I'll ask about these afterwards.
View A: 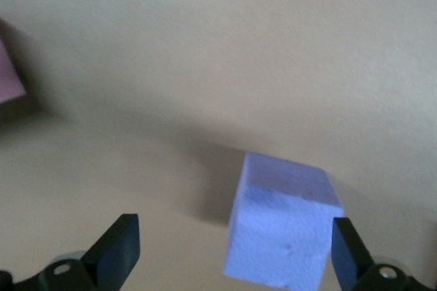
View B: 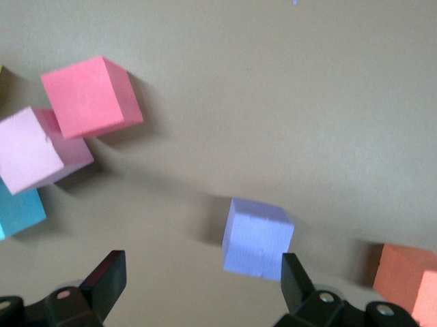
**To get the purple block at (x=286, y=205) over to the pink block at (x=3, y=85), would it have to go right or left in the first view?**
Left.

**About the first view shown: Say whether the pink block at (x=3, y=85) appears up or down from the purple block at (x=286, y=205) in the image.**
Up.

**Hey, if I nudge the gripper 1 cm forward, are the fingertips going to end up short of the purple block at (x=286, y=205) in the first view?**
Yes.

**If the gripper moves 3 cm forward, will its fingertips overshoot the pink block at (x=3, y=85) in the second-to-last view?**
No.

